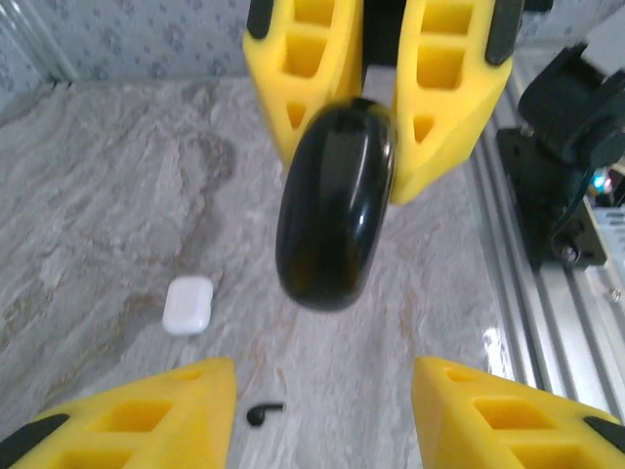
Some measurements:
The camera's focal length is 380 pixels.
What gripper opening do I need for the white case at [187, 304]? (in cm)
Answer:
4.4 centimeters
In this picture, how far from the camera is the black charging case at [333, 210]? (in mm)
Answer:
70 millimeters
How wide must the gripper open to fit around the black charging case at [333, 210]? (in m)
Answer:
0.020 meters
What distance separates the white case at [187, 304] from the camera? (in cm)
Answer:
36.5 centimeters
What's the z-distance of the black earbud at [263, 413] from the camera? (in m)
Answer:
0.318 meters
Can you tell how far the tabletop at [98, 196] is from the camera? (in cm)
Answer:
48.8 centimeters
